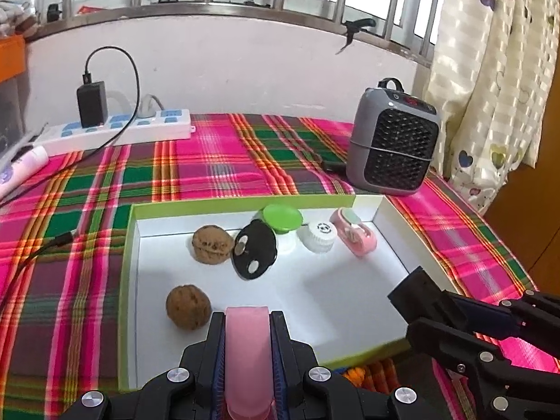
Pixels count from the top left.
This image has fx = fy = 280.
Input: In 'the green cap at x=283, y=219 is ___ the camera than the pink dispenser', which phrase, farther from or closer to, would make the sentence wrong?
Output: closer to
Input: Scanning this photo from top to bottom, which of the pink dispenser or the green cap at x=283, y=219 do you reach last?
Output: the pink dispenser
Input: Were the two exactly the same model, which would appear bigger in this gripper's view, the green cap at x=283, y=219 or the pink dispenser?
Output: the pink dispenser
